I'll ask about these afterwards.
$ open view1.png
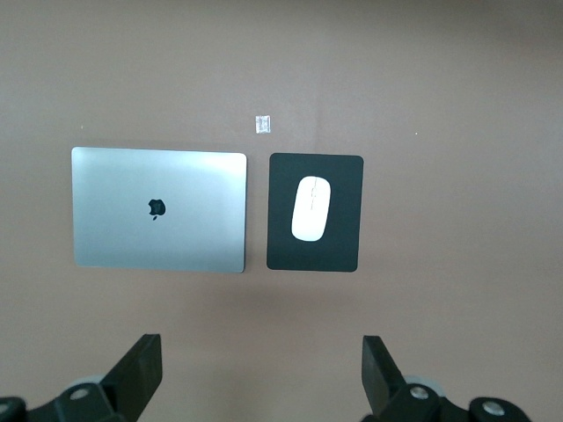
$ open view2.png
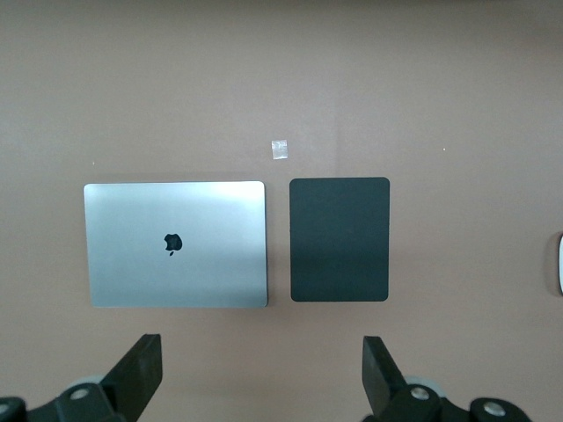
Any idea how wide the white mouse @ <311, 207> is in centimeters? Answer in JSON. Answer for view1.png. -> {"answer_cm": 6.2}
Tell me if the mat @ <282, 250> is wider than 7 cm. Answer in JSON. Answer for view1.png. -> {"answer": true}
